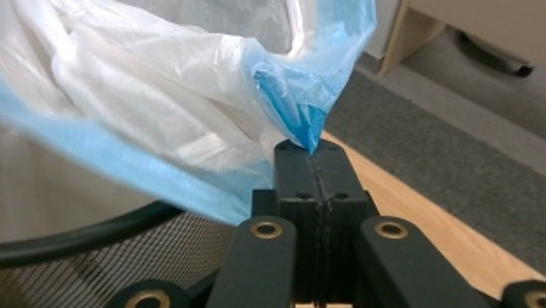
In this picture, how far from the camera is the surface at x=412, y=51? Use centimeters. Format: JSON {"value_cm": 175}
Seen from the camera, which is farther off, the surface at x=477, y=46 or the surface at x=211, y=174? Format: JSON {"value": "surface at x=477, y=46"}
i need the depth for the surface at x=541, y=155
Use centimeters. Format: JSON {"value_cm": 138}
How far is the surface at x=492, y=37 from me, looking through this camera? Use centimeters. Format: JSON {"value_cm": 128}
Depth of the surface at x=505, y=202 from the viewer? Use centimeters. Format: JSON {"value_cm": 122}
